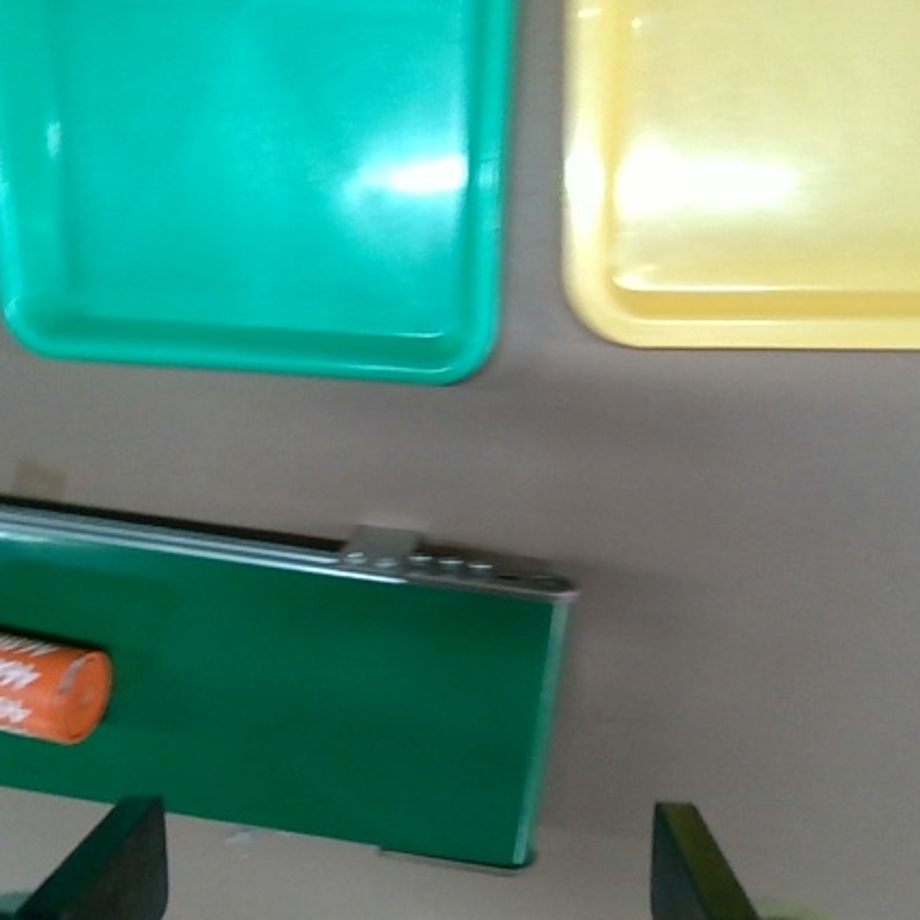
(1) If the green tray at (x=254, y=183) were pushed a little toward the left edge of the frame, would it get farther from the centre?
Solution: Yes.
(2) If you swept your gaze across the photo from one side edge to the other, which edge, left or right, should you start from to reach the yellow tray at (x=826, y=173) as early as possible?
Solution: Right.
